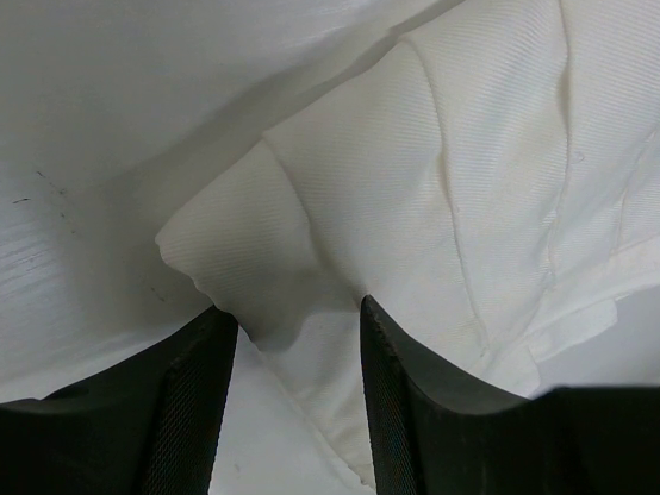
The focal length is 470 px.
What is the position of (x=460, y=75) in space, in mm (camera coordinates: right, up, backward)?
(34, 45, -125)

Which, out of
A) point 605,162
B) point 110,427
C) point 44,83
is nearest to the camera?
point 110,427

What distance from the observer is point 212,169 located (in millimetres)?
122

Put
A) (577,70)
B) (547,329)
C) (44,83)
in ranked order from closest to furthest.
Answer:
(44,83) → (577,70) → (547,329)

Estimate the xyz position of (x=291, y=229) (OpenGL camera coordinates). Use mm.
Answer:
(-11, 5, -129)

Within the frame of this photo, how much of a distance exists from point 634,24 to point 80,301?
17.7 centimetres

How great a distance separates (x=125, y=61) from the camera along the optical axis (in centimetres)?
10.0

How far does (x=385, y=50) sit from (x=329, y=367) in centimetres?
10.4

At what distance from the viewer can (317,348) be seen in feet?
0.52

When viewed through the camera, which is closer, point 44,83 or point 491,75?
point 44,83

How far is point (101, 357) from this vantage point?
136 mm

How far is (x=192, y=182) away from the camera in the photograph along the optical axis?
12.1 cm

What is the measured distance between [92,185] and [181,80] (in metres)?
0.03

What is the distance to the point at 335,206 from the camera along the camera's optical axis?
0.13 meters

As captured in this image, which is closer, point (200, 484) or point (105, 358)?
point (200, 484)

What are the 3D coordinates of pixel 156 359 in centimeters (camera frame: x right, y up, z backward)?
(-3.5, -2.2, -9.2)

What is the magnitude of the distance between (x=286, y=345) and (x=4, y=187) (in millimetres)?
90

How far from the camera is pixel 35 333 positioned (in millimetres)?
122

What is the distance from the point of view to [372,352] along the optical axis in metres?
0.11

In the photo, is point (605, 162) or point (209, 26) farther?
point (605, 162)

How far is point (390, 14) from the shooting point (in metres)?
0.12

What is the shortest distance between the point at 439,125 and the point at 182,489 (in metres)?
0.11

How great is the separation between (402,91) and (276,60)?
0.03 meters
